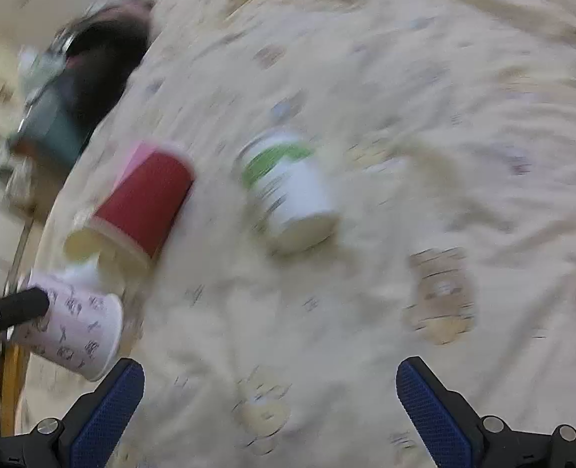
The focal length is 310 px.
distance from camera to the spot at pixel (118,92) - 78.3 centimetres
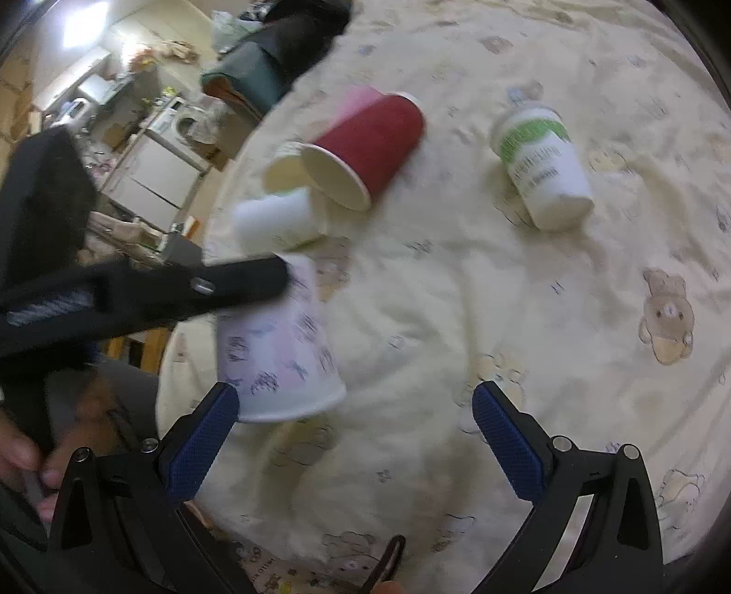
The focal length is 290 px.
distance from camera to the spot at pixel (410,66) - 35.5 centimetres
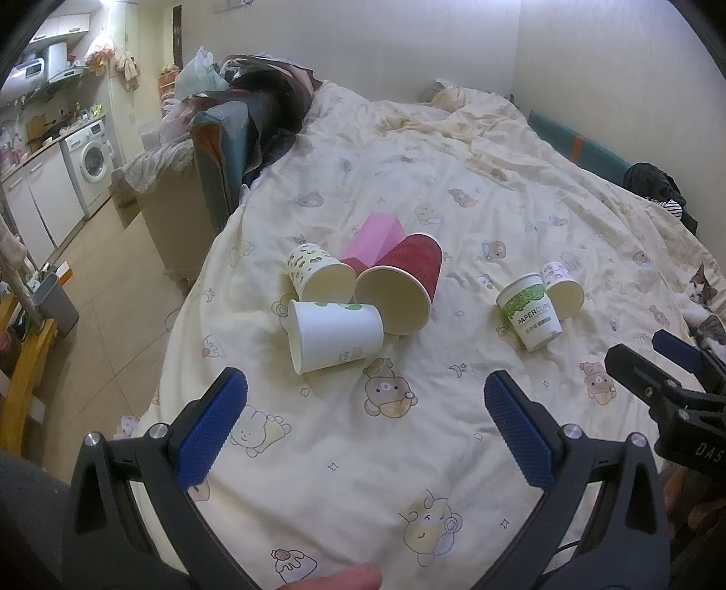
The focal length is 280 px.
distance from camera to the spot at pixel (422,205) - 52.0 centimetres
